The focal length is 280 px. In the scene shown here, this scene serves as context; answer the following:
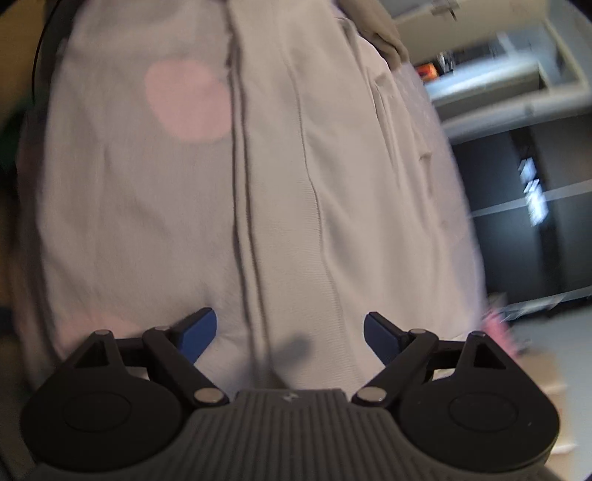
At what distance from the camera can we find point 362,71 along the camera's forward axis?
1.207 ft

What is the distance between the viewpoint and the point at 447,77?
8.770 ft

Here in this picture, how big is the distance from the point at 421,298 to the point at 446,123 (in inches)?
94.59

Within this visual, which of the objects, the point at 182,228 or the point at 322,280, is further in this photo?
the point at 322,280

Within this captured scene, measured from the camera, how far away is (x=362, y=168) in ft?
0.907

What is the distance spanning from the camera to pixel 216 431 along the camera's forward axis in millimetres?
44

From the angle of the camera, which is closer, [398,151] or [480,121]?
[398,151]

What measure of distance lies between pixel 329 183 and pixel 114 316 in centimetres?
18.4

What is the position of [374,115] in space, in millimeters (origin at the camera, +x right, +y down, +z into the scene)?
(116, -192, 350)

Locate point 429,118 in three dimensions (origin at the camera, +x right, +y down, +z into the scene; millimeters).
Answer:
(518, -497, 876)

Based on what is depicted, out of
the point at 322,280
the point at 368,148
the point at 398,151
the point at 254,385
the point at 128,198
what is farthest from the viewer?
the point at 398,151

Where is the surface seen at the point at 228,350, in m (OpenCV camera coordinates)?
(-0.033, 0.052, 0.133)

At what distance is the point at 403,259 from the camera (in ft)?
1.050

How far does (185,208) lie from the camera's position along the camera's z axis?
0.128 m

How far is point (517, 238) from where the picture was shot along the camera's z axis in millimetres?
1791

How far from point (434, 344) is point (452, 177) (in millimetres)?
1161

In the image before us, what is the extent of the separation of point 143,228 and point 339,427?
109 mm

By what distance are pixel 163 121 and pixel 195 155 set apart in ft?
0.086

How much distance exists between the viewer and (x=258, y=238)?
0.157m

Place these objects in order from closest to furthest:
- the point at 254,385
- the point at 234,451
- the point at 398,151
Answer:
the point at 234,451 → the point at 254,385 → the point at 398,151

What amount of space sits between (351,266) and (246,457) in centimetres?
19.6

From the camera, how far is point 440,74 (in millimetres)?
2894

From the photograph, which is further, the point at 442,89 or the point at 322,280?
the point at 442,89
